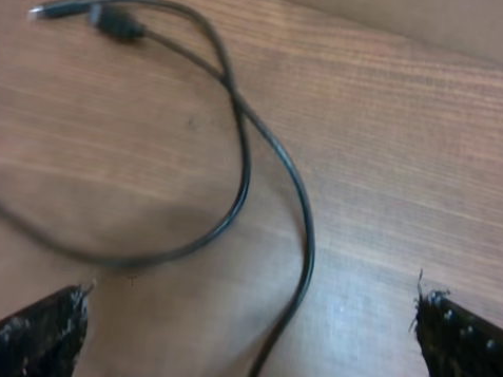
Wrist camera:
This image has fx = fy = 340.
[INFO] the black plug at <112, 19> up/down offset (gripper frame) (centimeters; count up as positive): 7.3
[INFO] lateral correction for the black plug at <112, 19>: left
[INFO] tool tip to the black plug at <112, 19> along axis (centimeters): 18.2
